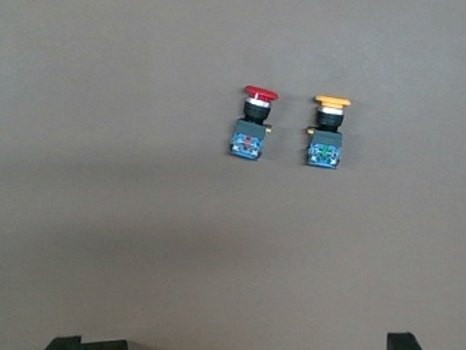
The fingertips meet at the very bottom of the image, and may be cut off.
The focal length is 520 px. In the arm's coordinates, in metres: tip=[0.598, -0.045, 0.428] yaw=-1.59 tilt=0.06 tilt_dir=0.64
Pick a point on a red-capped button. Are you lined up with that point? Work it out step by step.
Red-capped button: at (261, 94)
Where the gripper would land: (269, 181)
Error right in the image ≈ -0.006 m
Error up in the image ≈ 0.098 m
Image right, in the arm's axes = (cos(yaw), sin(yaw)) = (cos(-1.59), sin(-1.59)) = (-0.019, -1.000)
Image up, in the arm's axes = (-sin(yaw), cos(yaw)) = (1.000, -0.019)
Move = error right * image right + error up * image up = -0.006 * (-0.019, -1.000) + 0.098 * (1.000, -0.019) = (0.098, 0.004) m
New position = tip + move = (0.598, -0.045) + (0.098, 0.004) = (0.696, -0.041) m
Length of the move = sqrt(0.098^2 + 0.004^2) = 0.098 m
Lined up (within 0.02 m)? 0.098 >= 0.02, so no
